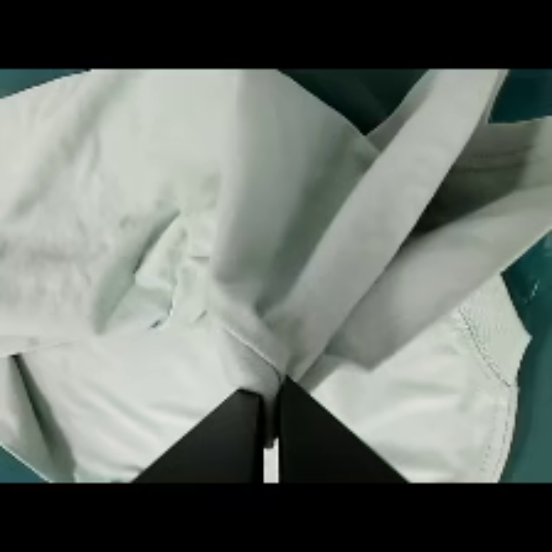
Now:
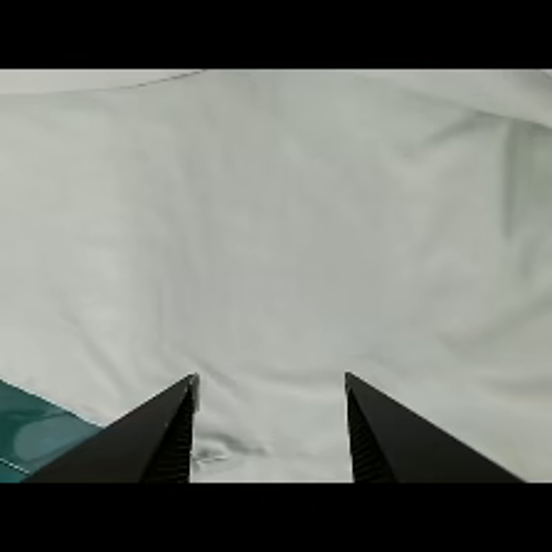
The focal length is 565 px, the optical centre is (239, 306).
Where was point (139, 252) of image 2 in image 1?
[109, 356]
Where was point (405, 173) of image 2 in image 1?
[389, 367]
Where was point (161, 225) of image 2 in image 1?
[140, 340]
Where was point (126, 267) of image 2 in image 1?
[92, 364]
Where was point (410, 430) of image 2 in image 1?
on the gripper
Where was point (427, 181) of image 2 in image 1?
[407, 379]
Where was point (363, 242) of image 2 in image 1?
[340, 406]
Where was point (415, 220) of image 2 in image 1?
[390, 404]
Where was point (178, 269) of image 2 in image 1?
[150, 381]
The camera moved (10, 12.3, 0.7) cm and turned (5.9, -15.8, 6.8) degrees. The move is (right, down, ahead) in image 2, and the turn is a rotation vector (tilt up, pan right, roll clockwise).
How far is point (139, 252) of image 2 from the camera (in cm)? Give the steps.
Match in image 1: (109, 356)
Lens distortion: small
With the camera's turn undone = (109, 356) rotated by (-5.9, 15.8, -6.8) degrees = (276, 420)
Disparity in y = 420 − 252 = 168 px
Pixels from centre = 420 − 306 = 114 px
Depth = (focal length × move down − pixels from centre × move ahead) ÷ disparity = (565 × 12.3 − 114 × 0.7) ÷ 168 = (6949.5 − 79.8) ÷ 168 = 6869.7 ÷ 168 = 40.9 cm
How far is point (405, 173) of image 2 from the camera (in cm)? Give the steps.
Match in image 1: (389, 367)
Lens distortion: small
With the camera's turn undone = (389, 367) rotated by (-5.9, 15.8, -6.8) degrees = (589, 407)
Disparity in y = 407 − 173 = 234 px
Pixels from centre = 407 − 306 = 101 px
Depth = (focal length × move down − pixels from centre × move ahead) ÷ disparity = (565 × 12.3 − 101 × 0.7) ÷ 234 = (6949.5 − 70.7) ÷ 234 = 6878.8 ÷ 234 = 29.4 cm
